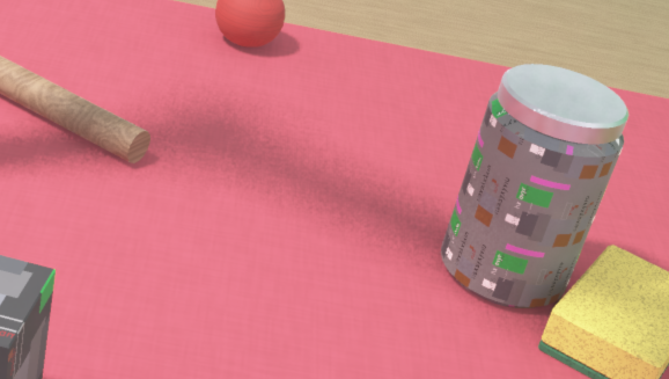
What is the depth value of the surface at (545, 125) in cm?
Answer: That's 68.0 centimetres.
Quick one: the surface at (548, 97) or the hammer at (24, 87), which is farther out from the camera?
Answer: It's the hammer at (24, 87).
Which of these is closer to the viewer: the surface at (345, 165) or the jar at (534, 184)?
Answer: the jar at (534, 184)
